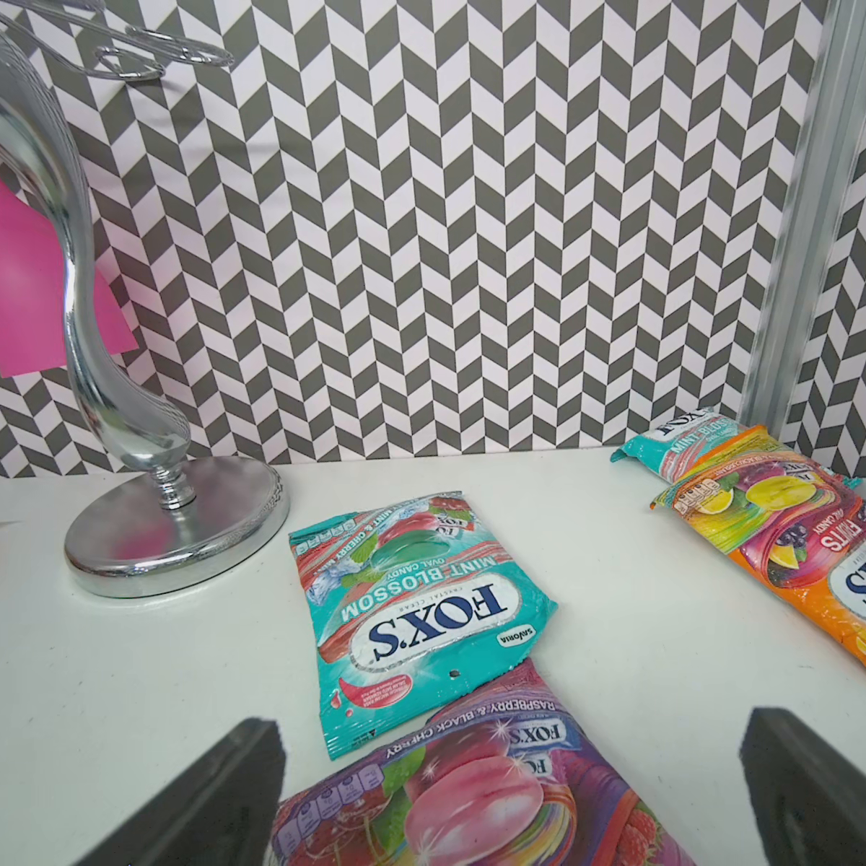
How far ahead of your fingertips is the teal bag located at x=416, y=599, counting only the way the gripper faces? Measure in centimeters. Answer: 16.0
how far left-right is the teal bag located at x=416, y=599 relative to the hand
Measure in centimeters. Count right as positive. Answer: -4.1
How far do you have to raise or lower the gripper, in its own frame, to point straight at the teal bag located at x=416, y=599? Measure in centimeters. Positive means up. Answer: -11.7
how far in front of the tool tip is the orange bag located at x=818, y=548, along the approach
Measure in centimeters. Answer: 18.4
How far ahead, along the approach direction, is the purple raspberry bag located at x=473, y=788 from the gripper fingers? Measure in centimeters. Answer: 5.3
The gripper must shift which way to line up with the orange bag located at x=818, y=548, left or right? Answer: right
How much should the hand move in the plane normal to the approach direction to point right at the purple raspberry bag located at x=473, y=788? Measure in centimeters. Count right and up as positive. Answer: -0.6, -10.9
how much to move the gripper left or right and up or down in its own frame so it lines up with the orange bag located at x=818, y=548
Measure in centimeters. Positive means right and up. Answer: 20.7, -9.7
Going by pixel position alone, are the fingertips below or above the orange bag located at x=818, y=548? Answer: below
